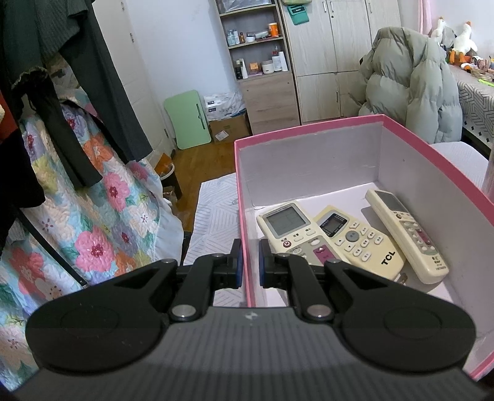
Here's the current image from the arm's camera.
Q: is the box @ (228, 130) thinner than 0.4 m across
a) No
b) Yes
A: b)
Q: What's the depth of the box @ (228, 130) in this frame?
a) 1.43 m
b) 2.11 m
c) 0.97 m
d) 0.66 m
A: b)
